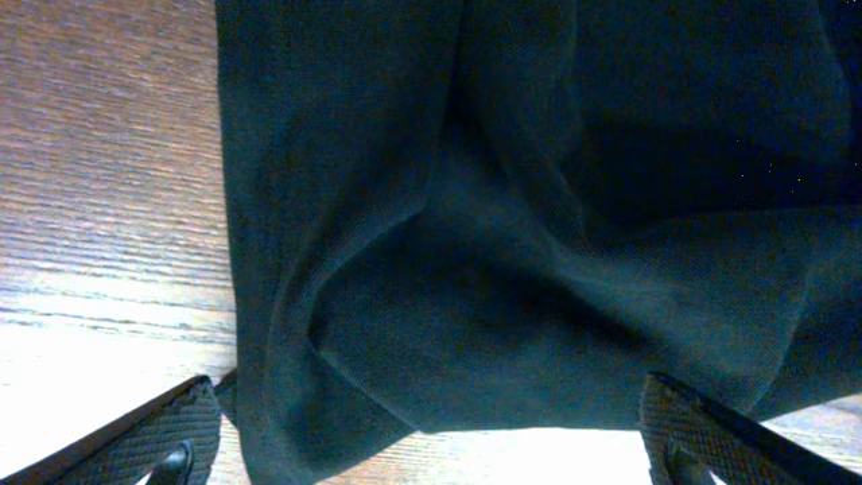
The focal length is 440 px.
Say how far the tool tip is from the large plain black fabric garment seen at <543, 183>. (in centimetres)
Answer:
7.4 cm
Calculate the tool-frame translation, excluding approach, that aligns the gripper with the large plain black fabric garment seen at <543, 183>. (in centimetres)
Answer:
3.5 cm right, 2.9 cm up
